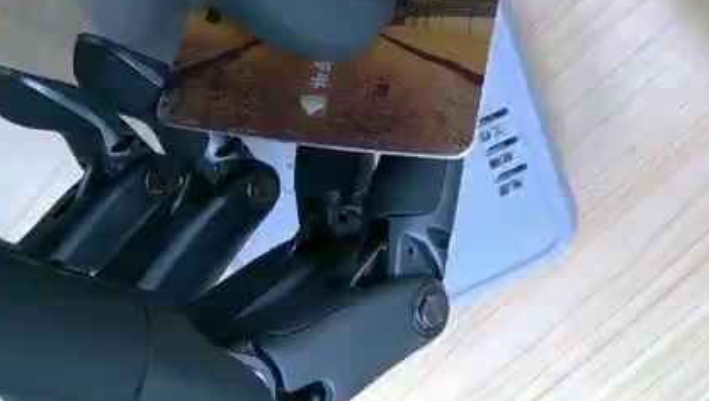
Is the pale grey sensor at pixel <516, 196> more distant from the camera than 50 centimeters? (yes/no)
no
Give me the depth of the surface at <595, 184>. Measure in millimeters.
approximately 225 millimeters
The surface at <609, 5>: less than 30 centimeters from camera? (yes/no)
yes
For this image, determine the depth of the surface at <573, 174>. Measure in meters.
approximately 0.223 meters
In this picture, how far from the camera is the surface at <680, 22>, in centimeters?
approximately 20.5 centimeters
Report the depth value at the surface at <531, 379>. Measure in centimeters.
approximately 25.8 centimeters
